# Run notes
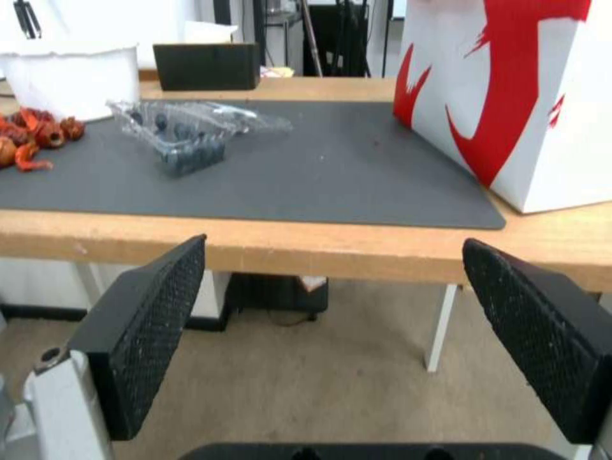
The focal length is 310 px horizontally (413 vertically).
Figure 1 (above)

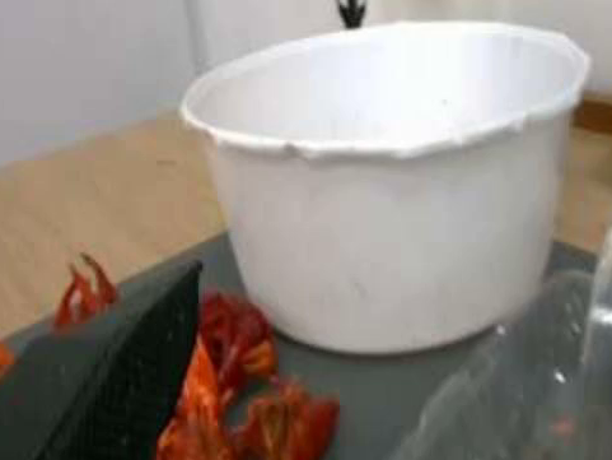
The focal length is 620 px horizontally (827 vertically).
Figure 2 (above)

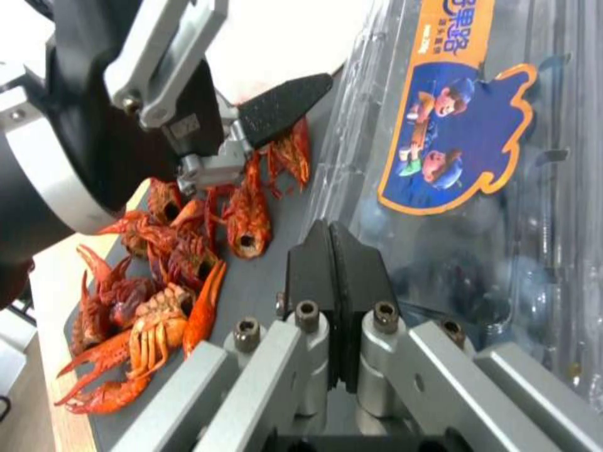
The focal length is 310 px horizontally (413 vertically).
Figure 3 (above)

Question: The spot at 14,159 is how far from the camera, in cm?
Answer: 9.5 cm

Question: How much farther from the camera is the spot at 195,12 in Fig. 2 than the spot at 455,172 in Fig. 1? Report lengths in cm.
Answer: 81.2 cm

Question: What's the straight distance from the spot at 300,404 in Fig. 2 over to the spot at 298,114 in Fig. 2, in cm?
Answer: 22.1 cm

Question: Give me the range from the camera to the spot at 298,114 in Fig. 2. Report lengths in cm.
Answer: 44.7 cm

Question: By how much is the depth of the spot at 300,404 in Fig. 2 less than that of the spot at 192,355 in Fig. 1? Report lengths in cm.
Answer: 93.1 cm

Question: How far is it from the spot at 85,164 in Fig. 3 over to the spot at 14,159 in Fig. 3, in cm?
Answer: 1.8 cm

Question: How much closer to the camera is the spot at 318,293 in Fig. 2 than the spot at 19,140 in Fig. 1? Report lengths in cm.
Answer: 12.0 cm

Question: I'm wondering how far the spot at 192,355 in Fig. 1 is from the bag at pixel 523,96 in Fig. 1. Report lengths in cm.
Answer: 119.5 cm

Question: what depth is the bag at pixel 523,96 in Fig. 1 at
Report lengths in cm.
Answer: 28.0 cm

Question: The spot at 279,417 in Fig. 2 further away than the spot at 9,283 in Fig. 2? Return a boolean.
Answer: false

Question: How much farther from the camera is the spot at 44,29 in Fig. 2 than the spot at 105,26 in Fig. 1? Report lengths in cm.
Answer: 21.9 cm

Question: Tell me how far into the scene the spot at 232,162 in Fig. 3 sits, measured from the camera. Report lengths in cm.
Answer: 17.1 cm

